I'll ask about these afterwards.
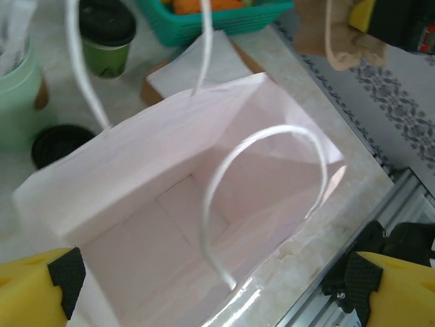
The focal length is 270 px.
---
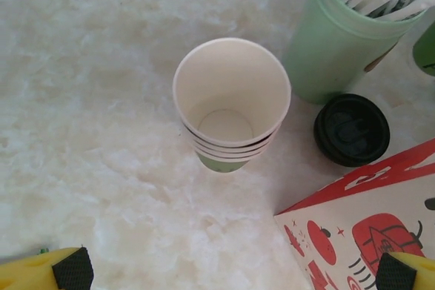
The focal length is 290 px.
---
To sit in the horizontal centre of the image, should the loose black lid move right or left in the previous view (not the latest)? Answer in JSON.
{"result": "right"}

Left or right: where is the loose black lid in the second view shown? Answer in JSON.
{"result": "right"}

